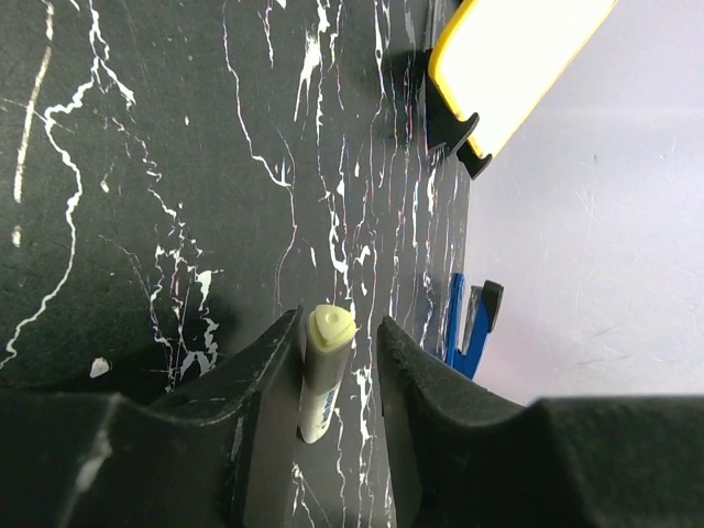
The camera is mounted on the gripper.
Relative to the camera, the surface at column 340, row 343 sits at a depth of 12.8 cm.
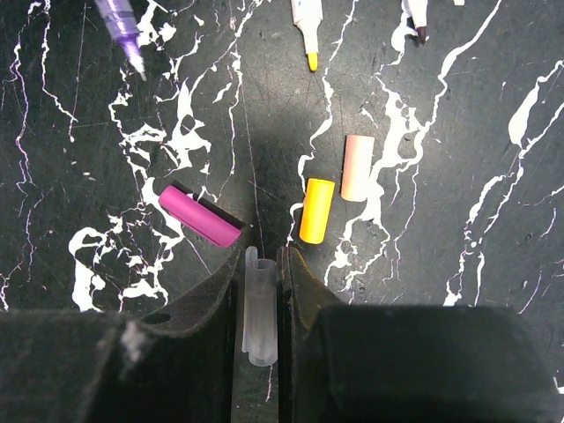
Relative to the camera, the surface at column 40, row 253 sits at a depth of 18.4 cm.
